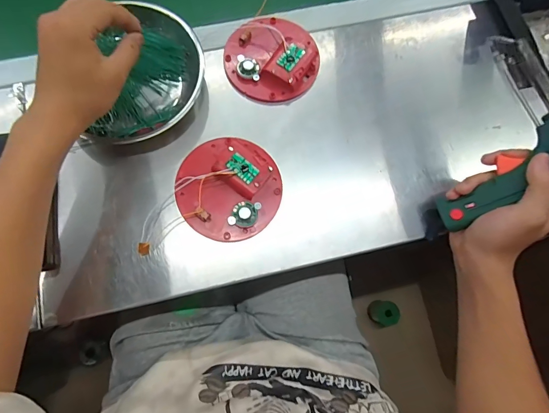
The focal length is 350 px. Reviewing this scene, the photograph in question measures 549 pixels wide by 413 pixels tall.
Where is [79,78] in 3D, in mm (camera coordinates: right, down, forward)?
(-169, -110, 280)

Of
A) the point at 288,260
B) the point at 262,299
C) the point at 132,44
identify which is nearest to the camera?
the point at 132,44

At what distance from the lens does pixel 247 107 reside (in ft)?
1.434

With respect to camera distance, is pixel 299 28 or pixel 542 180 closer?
pixel 542 180

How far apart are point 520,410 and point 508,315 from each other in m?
0.088

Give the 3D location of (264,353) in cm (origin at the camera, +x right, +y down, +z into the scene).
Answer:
(-1.4, 18.1, 43.6)

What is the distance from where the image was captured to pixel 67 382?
96.1cm

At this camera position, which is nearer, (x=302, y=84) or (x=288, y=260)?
(x=288, y=260)

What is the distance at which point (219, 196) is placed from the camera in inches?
15.67

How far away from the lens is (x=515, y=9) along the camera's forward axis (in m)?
0.498

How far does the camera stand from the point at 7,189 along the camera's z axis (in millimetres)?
259

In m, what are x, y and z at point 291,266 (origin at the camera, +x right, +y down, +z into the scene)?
(0.017, 0.066, 0.393)

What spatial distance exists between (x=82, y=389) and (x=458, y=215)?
43.29 inches

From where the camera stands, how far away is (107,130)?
396mm

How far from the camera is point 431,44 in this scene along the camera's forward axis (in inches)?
19.36

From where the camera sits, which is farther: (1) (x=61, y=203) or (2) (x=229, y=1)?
(2) (x=229, y=1)

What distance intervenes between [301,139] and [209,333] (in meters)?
0.295

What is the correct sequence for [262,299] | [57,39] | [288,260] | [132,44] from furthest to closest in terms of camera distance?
1. [262,299]
2. [288,260]
3. [132,44]
4. [57,39]

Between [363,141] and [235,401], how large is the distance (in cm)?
33.6

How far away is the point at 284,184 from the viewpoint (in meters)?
0.412

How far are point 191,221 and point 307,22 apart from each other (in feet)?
1.077

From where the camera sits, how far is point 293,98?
45.0cm

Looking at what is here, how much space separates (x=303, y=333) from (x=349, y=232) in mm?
164
